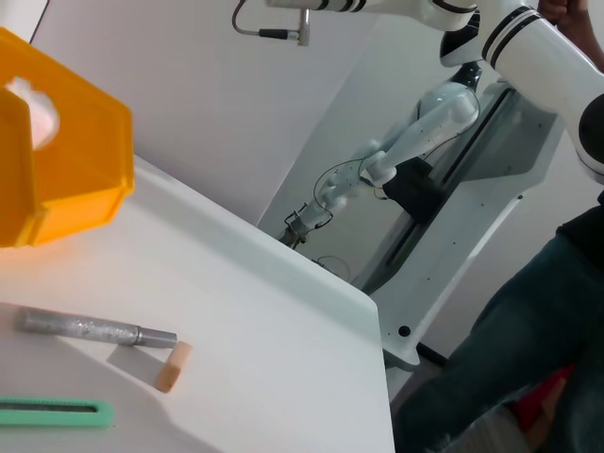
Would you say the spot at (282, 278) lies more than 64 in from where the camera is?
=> no
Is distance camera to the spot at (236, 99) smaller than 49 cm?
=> no
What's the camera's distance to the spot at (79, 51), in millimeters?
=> 830
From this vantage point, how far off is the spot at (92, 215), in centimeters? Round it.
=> 47
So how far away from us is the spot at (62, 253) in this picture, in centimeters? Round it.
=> 47
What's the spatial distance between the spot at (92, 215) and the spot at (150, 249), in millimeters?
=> 107
